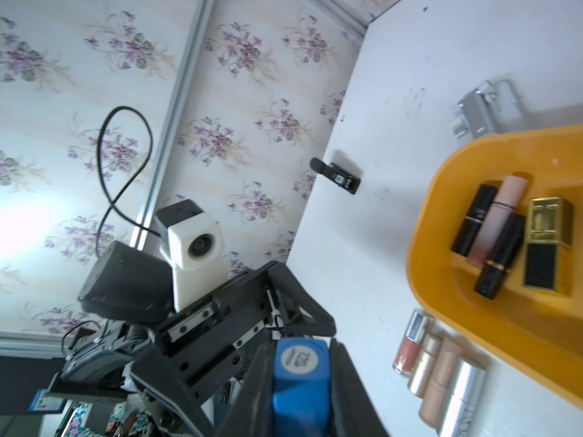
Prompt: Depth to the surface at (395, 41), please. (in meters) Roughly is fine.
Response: Approximately 0.51 meters.

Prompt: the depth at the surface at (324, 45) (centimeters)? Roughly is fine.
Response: Approximately 69 centimeters.

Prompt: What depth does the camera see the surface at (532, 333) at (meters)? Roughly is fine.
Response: Approximately 0.21 meters.

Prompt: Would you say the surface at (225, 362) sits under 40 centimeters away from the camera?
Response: Yes.

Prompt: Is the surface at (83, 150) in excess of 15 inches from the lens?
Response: Yes.

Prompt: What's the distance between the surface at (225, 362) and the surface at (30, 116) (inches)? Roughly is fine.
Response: Approximately 26 inches.

